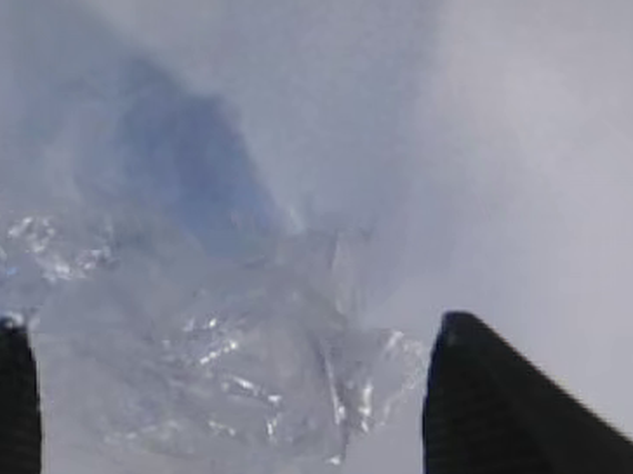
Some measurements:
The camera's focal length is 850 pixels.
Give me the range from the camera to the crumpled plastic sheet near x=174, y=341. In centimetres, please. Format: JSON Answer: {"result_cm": 16.6}
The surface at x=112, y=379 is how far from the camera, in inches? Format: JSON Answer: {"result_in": 6.5}
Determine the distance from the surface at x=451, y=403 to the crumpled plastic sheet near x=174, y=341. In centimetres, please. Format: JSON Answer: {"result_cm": 7.0}
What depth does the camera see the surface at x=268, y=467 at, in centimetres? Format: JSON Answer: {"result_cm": 18.9}
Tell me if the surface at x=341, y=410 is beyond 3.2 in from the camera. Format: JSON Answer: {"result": true}
